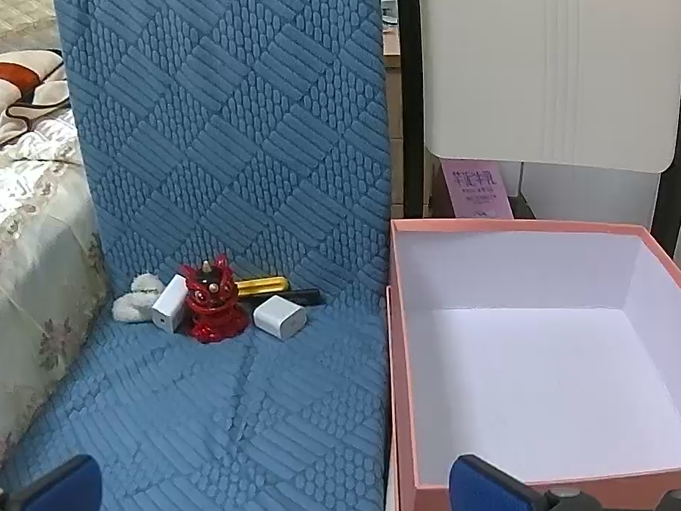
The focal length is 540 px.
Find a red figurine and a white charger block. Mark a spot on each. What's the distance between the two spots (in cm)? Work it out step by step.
Red figurine: pixel (211, 310), depth ≈ 57.7 cm
White charger block: pixel (171, 304), depth ≈ 59.5 cm
Offset across the image ≈ 4.8 cm
Depth offset = 59.5 − 57.7 = 1.8 cm
Straight-line distance = √(offset across the image² + depth offset²) = √(4.8² + 1.8²) = 5.1 cm
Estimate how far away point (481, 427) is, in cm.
46.7
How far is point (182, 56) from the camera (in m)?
0.50
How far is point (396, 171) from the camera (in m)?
0.54
